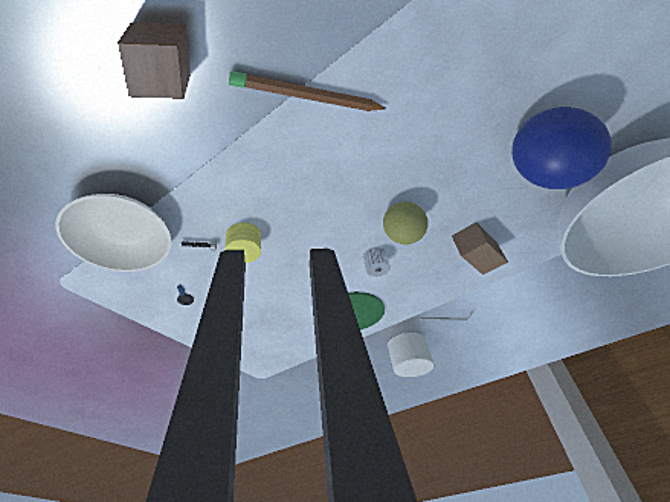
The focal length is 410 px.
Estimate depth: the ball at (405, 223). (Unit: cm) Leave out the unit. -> 40.0
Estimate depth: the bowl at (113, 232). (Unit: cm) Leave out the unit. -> 39.9
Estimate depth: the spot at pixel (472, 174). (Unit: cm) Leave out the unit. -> 41.2
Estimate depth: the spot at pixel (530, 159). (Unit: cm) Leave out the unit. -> 34.5
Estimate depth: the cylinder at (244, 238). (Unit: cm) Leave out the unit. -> 40.4
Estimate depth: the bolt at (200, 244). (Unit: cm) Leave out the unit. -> 42.6
